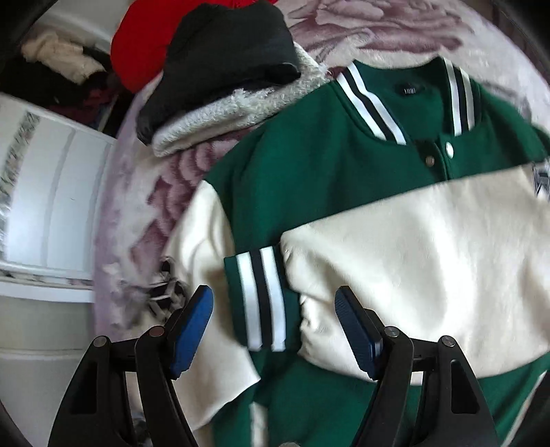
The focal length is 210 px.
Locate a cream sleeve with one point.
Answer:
[413, 261]

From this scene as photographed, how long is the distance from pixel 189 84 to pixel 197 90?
0.027 metres

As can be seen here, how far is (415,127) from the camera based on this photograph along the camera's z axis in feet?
0.667

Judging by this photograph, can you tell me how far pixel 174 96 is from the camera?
12.99 inches

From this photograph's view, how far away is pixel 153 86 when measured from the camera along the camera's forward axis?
2.376ft

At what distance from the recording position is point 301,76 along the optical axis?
0.280 metres

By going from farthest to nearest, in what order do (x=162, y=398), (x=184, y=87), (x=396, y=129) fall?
1. (x=184, y=87)
2. (x=396, y=129)
3. (x=162, y=398)

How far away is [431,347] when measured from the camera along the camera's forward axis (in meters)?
0.062

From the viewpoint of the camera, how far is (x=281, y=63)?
0.886 ft

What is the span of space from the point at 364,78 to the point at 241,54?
0.683 ft

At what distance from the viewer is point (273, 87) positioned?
11.86 inches

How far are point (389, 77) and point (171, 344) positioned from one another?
406 mm

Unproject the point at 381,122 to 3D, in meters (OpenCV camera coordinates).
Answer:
(0.137, -0.142, 0.215)

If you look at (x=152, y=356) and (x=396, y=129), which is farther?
(x=396, y=129)

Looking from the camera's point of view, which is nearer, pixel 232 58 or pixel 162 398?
pixel 162 398

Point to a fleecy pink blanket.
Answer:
[138,193]

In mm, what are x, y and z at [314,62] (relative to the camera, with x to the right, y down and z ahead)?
(74, -311, 282)

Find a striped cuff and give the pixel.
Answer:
(261, 296)

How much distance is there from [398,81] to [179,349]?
1.313 feet

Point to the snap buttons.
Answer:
[449,149]

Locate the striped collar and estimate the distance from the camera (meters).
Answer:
[371, 103], 0.223 meters

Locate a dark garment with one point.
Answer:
(223, 62)

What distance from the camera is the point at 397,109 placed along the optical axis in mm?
217
